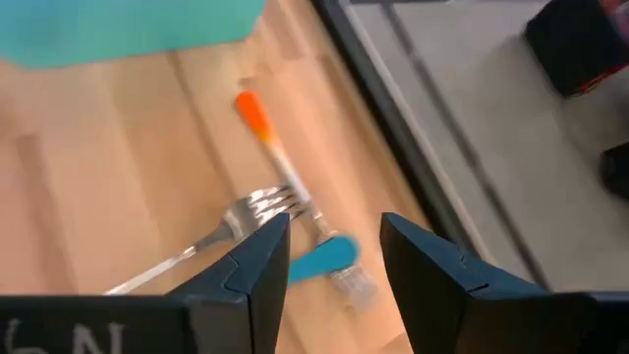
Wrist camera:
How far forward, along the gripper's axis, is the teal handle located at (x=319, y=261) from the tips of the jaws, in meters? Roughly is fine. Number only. 0.08
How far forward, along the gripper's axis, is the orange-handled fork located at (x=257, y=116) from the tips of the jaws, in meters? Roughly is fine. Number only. 0.14
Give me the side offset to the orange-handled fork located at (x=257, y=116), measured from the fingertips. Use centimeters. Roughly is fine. 5 left
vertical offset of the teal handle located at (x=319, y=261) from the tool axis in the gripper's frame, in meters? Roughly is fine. 0.07 down
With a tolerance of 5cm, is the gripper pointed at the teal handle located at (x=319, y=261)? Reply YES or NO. NO
